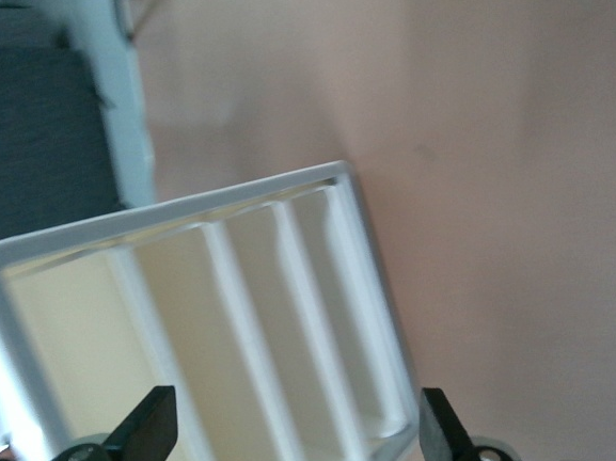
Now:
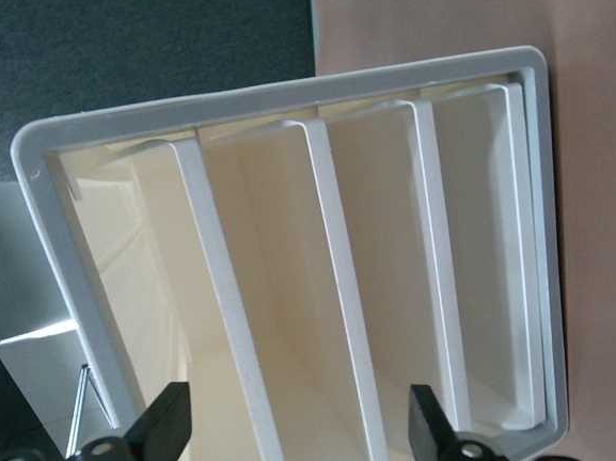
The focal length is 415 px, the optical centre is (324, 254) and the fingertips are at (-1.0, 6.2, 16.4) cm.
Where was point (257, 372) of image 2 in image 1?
[200, 430]
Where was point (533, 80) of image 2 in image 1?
[348, 182]
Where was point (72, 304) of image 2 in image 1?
[26, 392]
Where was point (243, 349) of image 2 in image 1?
[186, 411]
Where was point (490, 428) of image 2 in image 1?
[374, 442]
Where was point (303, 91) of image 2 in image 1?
[204, 201]
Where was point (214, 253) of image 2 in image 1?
[154, 333]
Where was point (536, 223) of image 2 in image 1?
[368, 276]
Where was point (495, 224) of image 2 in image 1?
[341, 282]
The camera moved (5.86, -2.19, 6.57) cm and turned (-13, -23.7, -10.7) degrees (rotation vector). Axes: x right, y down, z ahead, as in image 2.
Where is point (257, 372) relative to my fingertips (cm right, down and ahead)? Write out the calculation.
Same point in image 1: (200, 430)
Lens distortion: small
With the camera's turn undone = (200, 430) rotated by (13, 23.7, 10.7) degrees = (358, 314)
Parallax in x = 358 - 257 = 101 px
Pixels from centre = 358 - 324 = 34 px
Depth = (focal length · move right - pixels from centre · move ahead) / parallax = (415 · 5.86 - 34 · 6.57) / 101 = (2431.9 - 223.38) / 101 = 2208.52 / 101 = 21.9 cm
Right of the camera = (x - centre x) · depth / focal length = (257 - 324) · 21.9 / 415 = -3.5 cm
Down from the camera = (y - centre y) · depth / focal length = (372 - 254) · 21.9 / 415 = 6.2 cm
From the fingertips = (right, down, depth) - fingertips = (-3.5, 6.2, 21.9) - (-1.0, 6.2, 16.4) = (-2.5, 0.0, 5.5) cm
Between the fingers? no
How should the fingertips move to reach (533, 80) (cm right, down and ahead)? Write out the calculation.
Same point in image 1: (348, 182)
Lens distortion: small, but the parallax is too slight for a reliable depth
Depth by eye ≈ 25.1 cm
Right of the camera ≈ 12.8 cm
Down from the camera ≈ -10.6 cm
From the fingertips = (right, down, depth) - fingertips = (12.8, -10.6, 25.1) - (-1.0, 6.2, 16.4) = (13.8, -16.8, 8.7) cm
Between the fingers? no
